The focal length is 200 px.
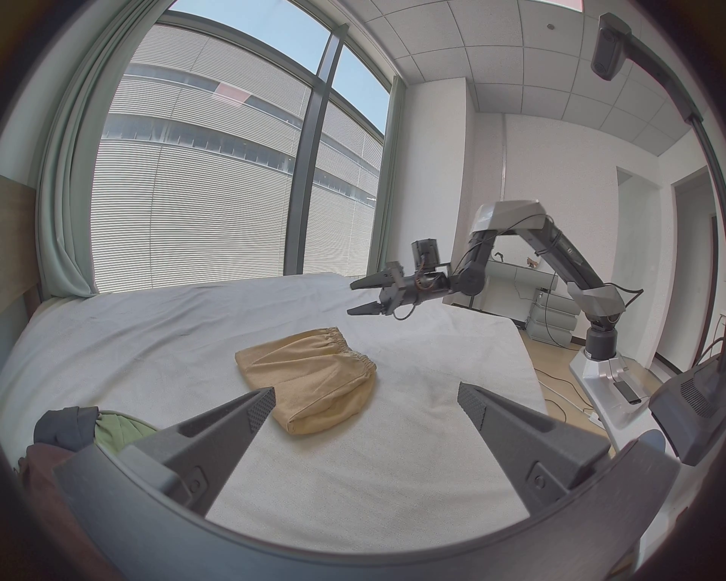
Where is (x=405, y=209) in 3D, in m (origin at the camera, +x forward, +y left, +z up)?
(2.046, -0.473, 0.899)

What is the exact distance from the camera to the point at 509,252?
2143 mm

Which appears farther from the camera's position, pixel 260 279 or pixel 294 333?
pixel 260 279

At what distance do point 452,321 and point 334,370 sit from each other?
0.678 m

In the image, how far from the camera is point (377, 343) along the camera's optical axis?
565 mm

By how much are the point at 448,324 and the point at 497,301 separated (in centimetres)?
207.8

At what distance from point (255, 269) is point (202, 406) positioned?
121.7 centimetres

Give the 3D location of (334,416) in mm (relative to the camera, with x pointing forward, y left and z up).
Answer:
(273, 44, -196)

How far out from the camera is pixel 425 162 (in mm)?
1853

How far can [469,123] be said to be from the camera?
1.691 meters

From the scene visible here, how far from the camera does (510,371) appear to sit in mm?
471

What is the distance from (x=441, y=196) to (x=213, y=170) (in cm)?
198.8

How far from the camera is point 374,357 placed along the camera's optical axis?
0.490 metres

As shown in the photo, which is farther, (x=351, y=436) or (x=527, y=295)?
(x=527, y=295)

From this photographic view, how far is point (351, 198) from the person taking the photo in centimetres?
184.1

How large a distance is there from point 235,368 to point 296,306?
43.4 centimetres

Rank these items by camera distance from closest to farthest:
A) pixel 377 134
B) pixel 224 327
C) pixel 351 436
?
1. pixel 351 436
2. pixel 224 327
3. pixel 377 134

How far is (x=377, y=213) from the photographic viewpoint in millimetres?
2024

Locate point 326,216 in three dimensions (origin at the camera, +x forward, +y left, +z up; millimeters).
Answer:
(1644, 314, 651)

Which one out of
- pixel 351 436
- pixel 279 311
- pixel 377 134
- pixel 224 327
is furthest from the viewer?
pixel 377 134

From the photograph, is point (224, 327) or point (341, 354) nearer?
point (341, 354)

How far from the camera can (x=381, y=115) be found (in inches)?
73.35

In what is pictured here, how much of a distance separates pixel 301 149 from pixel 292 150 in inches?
2.92
